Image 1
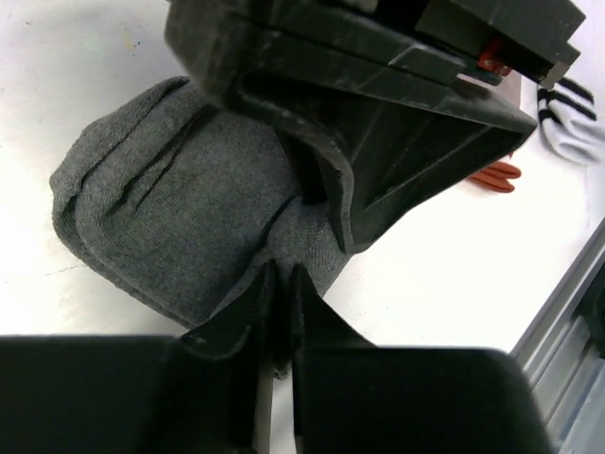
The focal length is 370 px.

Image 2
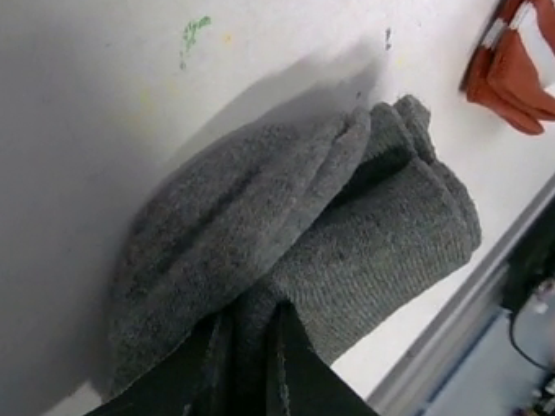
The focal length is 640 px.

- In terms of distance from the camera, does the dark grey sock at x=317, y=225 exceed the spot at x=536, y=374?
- No
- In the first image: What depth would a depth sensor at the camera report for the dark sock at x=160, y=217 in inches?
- About 5.6 inches from the camera.
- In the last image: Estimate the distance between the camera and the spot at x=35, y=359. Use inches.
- 4.8 inches.
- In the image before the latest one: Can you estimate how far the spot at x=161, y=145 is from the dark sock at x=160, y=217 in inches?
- About 1.1 inches.
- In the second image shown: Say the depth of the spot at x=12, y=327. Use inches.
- Somewhere near 4.5 inches.
